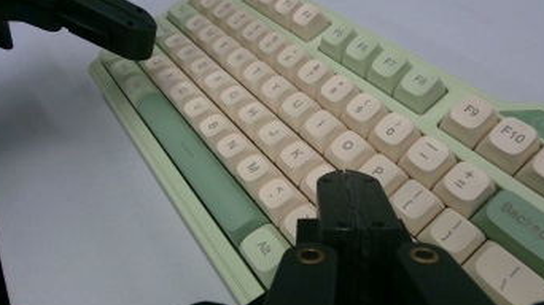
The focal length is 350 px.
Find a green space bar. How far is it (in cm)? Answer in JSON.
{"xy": [236, 212], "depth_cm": 15.0}
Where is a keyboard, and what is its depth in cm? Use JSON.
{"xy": [274, 97], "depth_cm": 18.0}
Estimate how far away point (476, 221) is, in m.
0.129
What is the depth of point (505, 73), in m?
0.203
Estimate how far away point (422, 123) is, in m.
0.158
